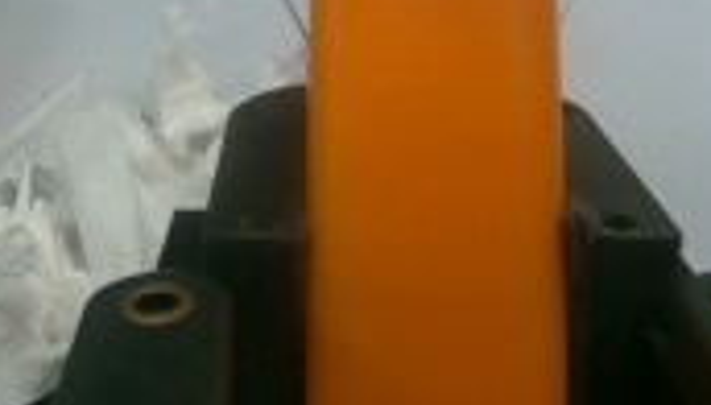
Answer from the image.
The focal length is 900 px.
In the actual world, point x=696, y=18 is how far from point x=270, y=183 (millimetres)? 227 millimetres.
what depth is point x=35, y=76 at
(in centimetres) 30.1 centimetres.
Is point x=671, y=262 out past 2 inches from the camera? Yes.
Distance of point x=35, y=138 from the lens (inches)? 9.6 inches.
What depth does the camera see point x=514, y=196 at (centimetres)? 8.0 centimetres.
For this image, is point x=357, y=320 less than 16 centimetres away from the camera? Yes.
